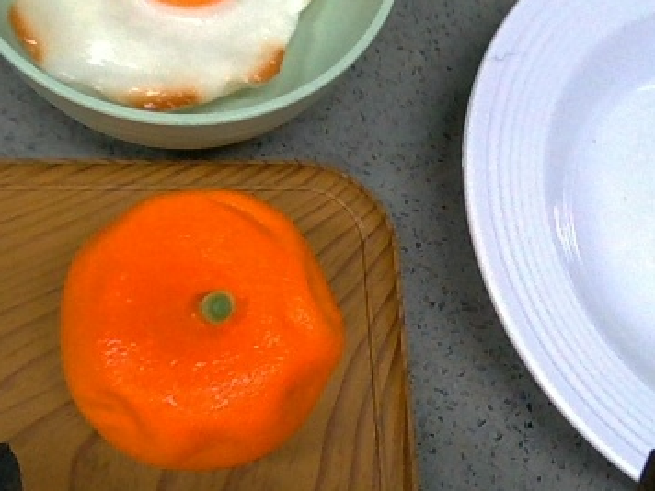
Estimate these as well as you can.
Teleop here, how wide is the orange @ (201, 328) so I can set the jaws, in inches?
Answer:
2.7 in.
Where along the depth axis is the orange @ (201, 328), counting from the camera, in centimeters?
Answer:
17.1 cm.
